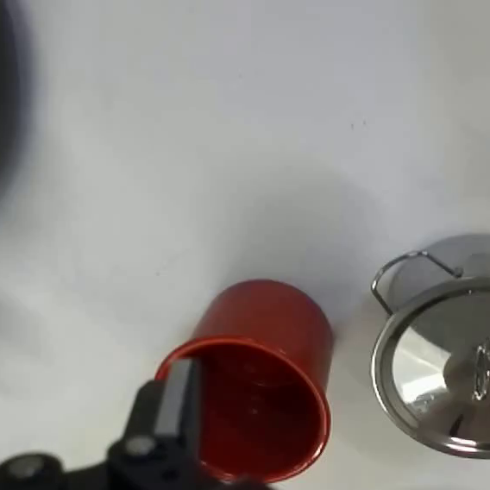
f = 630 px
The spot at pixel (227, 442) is 0.06m above the table.
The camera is 0.33m above the table.
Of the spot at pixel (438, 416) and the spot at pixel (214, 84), the spot at pixel (214, 84) is lower.
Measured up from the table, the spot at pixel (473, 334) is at 0.07m.
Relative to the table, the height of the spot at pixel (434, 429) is 0.07m.
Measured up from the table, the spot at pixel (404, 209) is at 0.00m.
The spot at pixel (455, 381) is 0.07m above the table.
